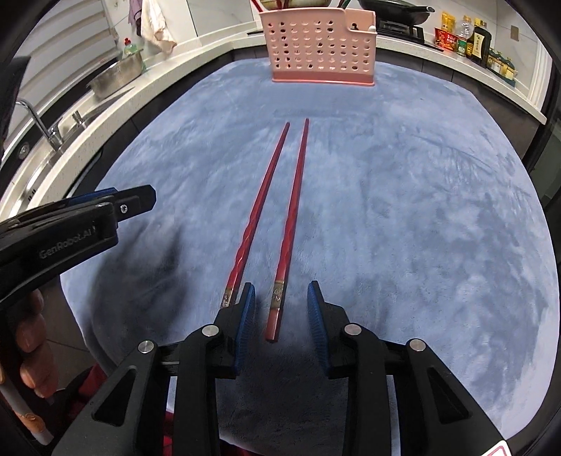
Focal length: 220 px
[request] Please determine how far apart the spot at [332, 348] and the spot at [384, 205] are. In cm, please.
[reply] 13.4 cm
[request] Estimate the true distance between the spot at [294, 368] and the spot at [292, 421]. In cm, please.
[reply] 3.7 cm
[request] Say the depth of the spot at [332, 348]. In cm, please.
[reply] 7.2 cm
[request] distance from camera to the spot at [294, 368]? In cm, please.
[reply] 11.7 cm
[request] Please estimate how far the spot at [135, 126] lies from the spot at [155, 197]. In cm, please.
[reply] 40.5 cm
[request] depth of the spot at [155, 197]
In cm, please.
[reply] 13.8 cm
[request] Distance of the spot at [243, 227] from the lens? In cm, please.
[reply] 17.3 cm
